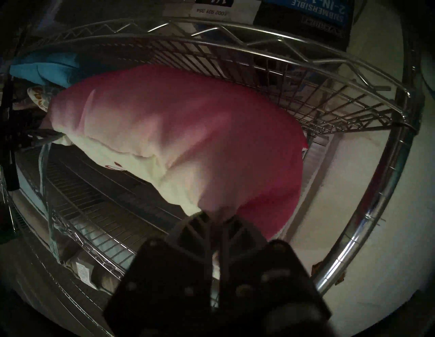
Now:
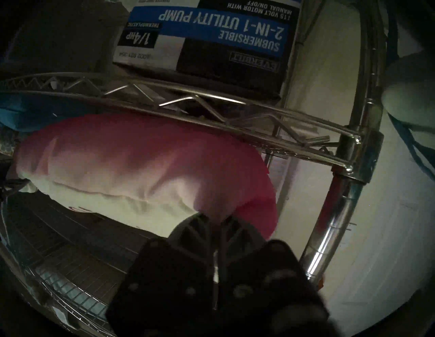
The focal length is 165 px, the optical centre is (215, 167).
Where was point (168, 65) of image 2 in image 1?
[245, 21]
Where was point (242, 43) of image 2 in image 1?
[312, 11]
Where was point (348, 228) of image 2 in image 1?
[378, 223]
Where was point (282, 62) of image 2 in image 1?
[345, 31]
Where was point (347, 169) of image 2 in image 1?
[403, 116]
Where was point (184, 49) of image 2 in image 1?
[260, 9]
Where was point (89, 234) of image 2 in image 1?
[127, 195]
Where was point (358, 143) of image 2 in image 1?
[410, 96]
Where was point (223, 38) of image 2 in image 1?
[295, 5]
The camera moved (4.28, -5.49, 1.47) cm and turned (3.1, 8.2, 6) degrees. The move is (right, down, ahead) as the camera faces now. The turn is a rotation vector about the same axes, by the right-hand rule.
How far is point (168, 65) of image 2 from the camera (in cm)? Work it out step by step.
Same point in image 1: (245, 21)
Lens distortion: too large to triangulate
Estimated depth ≈ 16.7 cm
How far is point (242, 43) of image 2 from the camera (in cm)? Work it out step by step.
Same point in image 1: (312, 11)
Lens distortion: too large to triangulate
Estimated depth ≈ 15.5 cm
